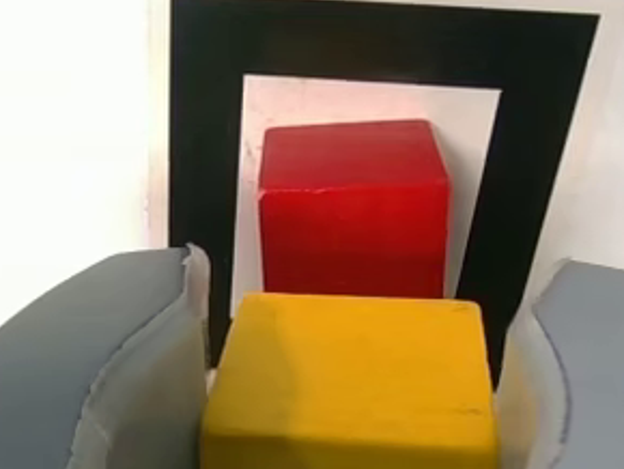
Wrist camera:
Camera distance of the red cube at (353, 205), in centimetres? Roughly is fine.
Approximately 18cm.
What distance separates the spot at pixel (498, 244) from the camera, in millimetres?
Approximately 229mm.
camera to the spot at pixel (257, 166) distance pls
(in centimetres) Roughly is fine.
Approximately 22cm.
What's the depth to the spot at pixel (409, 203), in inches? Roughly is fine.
Approximately 7in.
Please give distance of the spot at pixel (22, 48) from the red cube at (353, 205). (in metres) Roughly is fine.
Approximately 0.09m.
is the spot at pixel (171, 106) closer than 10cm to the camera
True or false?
False.
